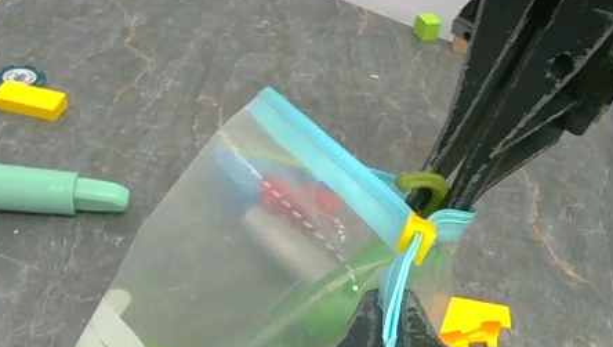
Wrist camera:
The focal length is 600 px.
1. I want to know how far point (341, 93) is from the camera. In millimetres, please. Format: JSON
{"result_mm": 659}
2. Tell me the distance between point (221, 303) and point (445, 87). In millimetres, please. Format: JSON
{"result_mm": 526}
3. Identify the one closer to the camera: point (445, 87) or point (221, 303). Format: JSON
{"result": "point (221, 303)"}
